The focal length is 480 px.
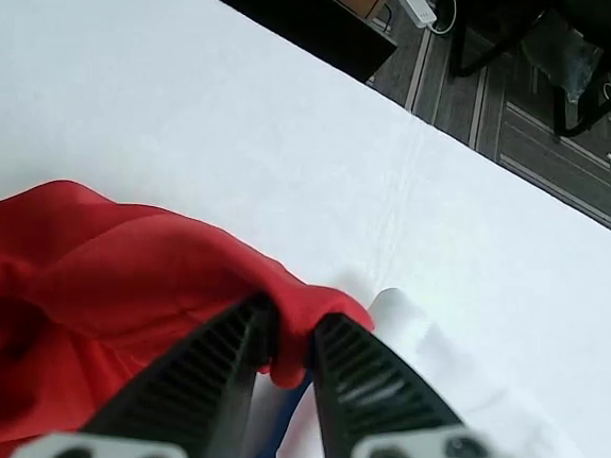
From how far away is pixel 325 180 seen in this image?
31.9cm

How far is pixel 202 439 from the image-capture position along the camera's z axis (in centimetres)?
8.3

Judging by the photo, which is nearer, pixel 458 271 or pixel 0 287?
pixel 0 287

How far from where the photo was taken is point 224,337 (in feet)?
0.372

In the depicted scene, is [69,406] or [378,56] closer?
[69,406]

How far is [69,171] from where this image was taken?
261 mm

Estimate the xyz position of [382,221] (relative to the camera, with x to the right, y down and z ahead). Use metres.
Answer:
(0.052, -0.005, 0.323)

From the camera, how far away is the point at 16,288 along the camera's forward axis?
0.203m

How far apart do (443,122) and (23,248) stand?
54.19 inches

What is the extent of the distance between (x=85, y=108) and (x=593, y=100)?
6.061ft

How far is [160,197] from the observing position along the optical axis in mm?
274

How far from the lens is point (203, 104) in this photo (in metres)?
0.307

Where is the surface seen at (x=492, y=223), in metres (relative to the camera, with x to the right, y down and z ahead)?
(0.141, -0.004, 0.360)

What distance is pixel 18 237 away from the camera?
0.204 metres

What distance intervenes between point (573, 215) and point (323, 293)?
341mm

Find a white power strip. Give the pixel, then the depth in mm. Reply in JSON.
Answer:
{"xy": [414, 4], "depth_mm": 1564}

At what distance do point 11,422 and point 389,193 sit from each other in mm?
249

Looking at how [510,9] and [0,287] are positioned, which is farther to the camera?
[510,9]
